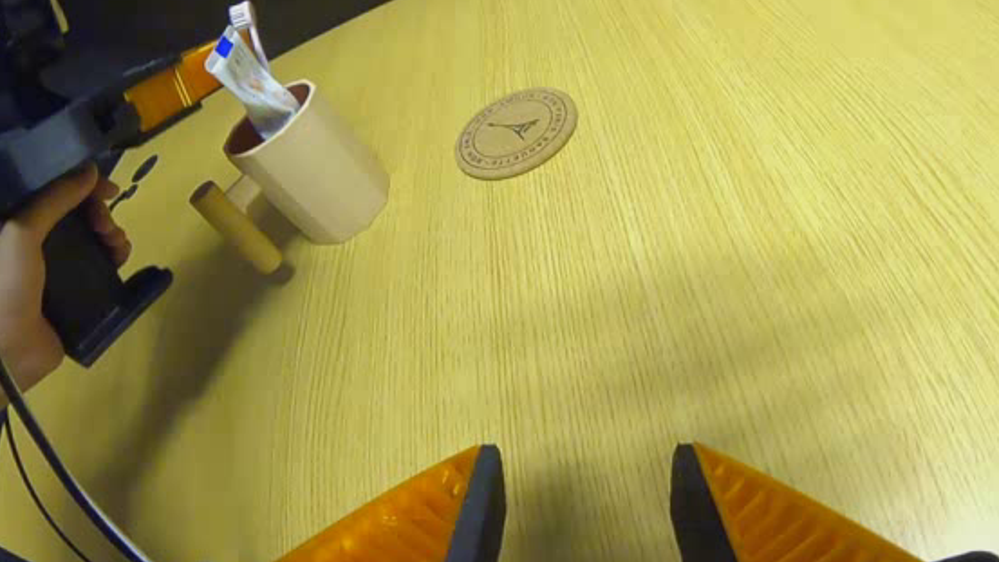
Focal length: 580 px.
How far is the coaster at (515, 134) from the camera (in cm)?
40.9
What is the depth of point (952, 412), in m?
0.177
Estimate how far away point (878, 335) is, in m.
0.213
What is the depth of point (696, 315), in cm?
25.3
